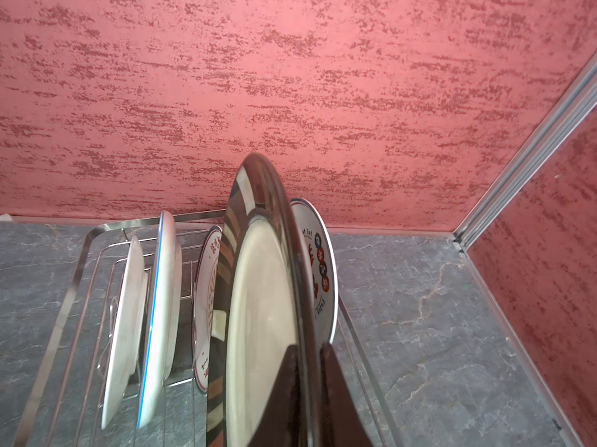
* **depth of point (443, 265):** 52.3 centimeters
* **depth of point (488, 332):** 43.8 centimeters
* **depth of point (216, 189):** 48.0 centimeters
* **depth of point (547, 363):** 44.0 centimeters
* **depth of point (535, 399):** 37.6 centimeters
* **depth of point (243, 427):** 18.3 centimeters
